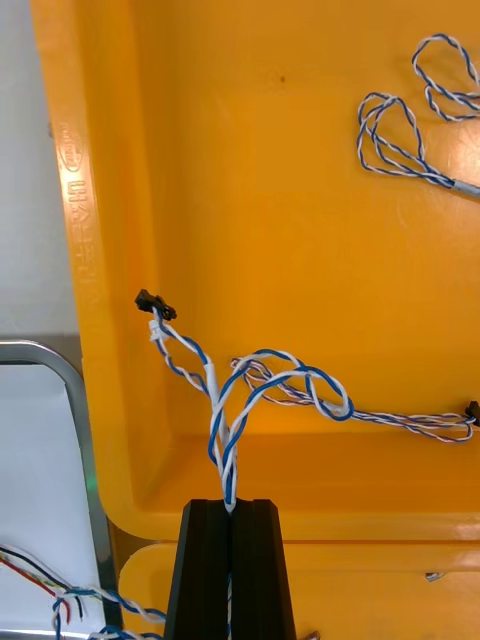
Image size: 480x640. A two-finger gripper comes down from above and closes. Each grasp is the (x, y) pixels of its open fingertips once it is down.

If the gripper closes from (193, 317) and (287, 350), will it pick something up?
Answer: No

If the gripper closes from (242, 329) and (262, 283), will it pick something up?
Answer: No

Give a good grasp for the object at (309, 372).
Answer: [[285, 317], [321, 416]]

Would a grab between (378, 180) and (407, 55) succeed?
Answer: No

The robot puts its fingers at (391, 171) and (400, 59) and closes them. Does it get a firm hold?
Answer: No

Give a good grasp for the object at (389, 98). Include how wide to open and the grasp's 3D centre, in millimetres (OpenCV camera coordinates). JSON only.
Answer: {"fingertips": [[350, 78], [433, 161]], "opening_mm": 59, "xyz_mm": [81, -101, 197]}

